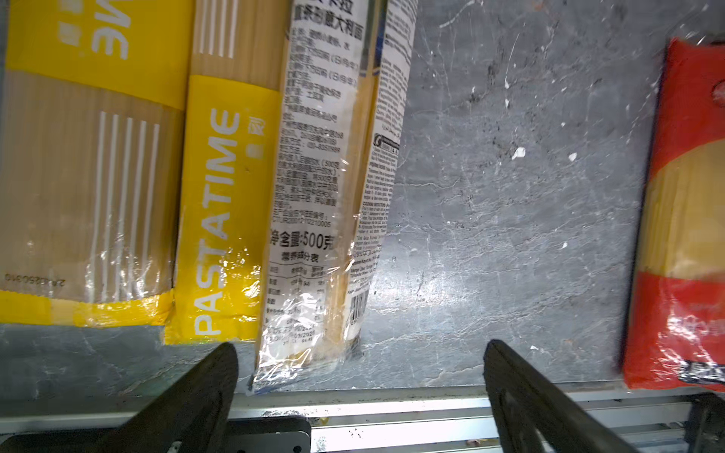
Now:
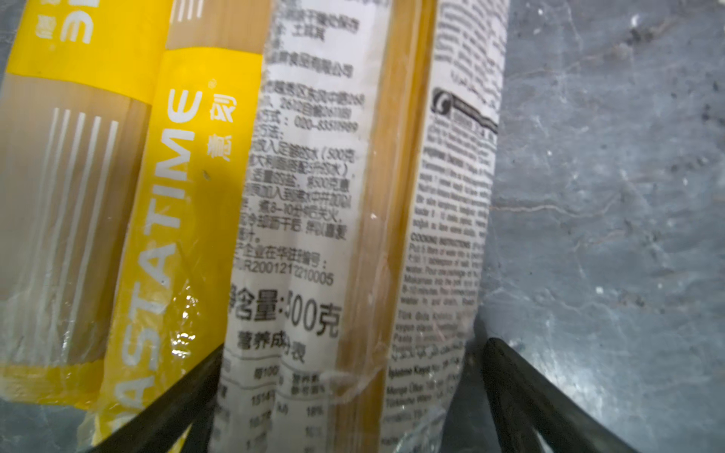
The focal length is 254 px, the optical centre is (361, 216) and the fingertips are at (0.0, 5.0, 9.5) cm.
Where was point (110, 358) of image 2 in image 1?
[185, 287]
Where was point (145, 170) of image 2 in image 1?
[193, 163]
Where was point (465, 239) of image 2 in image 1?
[383, 202]
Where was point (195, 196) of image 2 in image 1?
[241, 183]
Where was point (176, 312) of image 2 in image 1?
[233, 253]
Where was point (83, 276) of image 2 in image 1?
[147, 238]
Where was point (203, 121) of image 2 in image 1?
[243, 134]
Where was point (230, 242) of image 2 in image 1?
[266, 208]
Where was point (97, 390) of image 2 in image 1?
[167, 310]
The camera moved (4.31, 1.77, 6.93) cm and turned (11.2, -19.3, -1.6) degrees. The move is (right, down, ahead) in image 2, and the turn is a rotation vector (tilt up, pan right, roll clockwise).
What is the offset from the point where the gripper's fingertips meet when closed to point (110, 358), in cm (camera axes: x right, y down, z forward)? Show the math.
In image 1: (185, 287)
Lens distortion: small
With the camera's turn undone = (185, 287) rotated by (-11.2, 19.3, 1.6) degrees = (282, 325)
Disparity in x = 282 - 110 = 172 px
Pixels from centre = 282 - 361 = -79 px
Depth = (focal length * move right - pixels from centre * move ahead) / disparity = (254 * 4.31 - (-79) * 6.93) / 172 = (1094.74 - (-547.47)) / 172 = 1642.21 / 172 = 9.5 cm
Right of the camera: about -9.4 cm
Down from the camera: about 5.0 cm
Offset = (right, down, depth) - fingertips = (-9.4, 5.0, 9.5) - (0.0, 5.0, 9.5) = (-9.4, 0.0, 0.0) cm
Between the fingers? no
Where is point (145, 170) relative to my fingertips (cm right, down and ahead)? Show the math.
In image 1: (193, 163)
Lens distortion: small
With the camera's turn undone = (193, 163) rotated by (-11.2, 19.3, 1.6) degrees = (300, 215)
Disparity in x = 300 - 145 = 155 px
Pixels from centre = 300 - 361 = -61 px
Depth = (focal length * move right - pixels from centre * move ahead) / disparity = (254 * 4.31 - (-61) * 6.93) / 155 = (1094.74 - (-422.73)) / 155 = 1517.47 / 155 = 9.8 cm
Right of the camera = (x - centre x) * depth / focal length = (145 - 361) * 9.8 / 254 = -8.3 cm
Down from the camera = (y - centre y) * depth / focal length = (170 - 216) * 9.8 / 254 = -1.8 cm
Offset = (right, down, depth) - fingertips = (-8.3, -1.8, 9.8) - (0.0, 5.0, 9.5) = (-8.3, -6.8, 0.3) cm
Between the fingers? no
